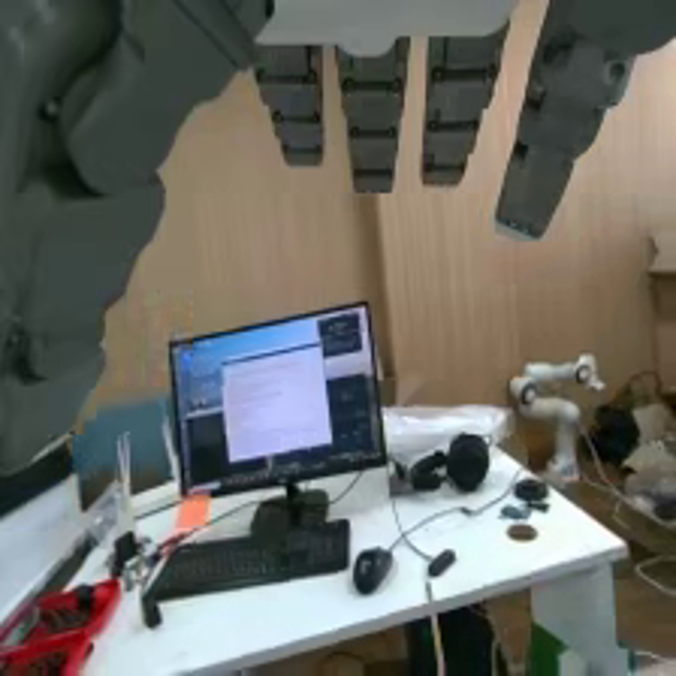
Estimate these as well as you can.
Estimate the true distance between the surface at (427, 626) and the surface at (614, 279).
2.8 m
Estimate the true distance between the surface at (493, 568) and the surface at (574, 170).
2.8 m
Estimate the true distance between the surface at (128, 529) and the surface at (233, 215).
2.0 m
The surface at (614, 279) is less than 7 m from camera, true?
yes
Can you see whether the surface at (128, 529) or the surface at (580, 496) is farther from the camera?
the surface at (580, 496)
